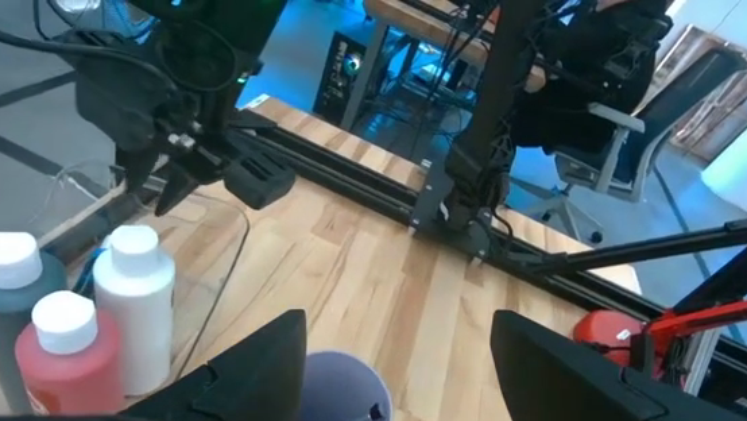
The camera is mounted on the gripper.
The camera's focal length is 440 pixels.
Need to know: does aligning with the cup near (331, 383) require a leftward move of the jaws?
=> yes
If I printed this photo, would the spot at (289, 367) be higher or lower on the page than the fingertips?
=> lower
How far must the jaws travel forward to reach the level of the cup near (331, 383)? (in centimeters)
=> 16.7 centimeters
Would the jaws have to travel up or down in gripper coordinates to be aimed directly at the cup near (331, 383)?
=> down
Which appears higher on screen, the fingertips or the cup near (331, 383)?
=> the fingertips
